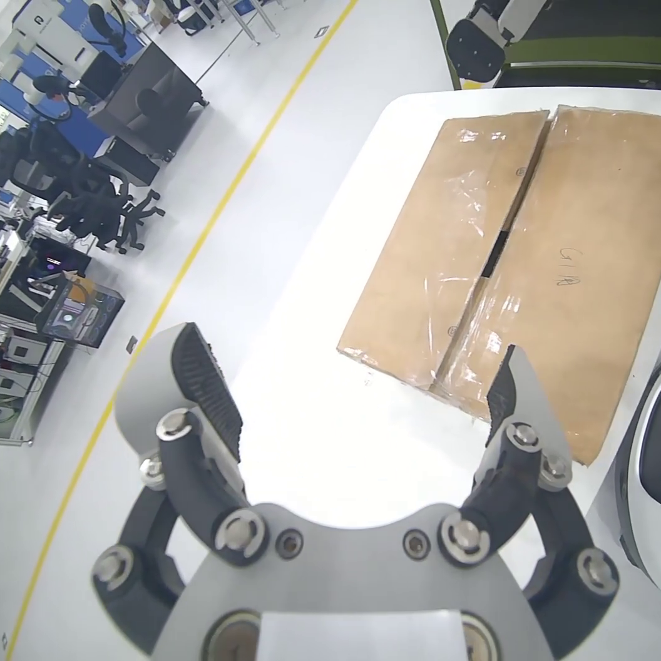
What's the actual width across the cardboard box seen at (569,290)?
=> 0.247 m
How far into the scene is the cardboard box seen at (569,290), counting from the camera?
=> 0.237 m
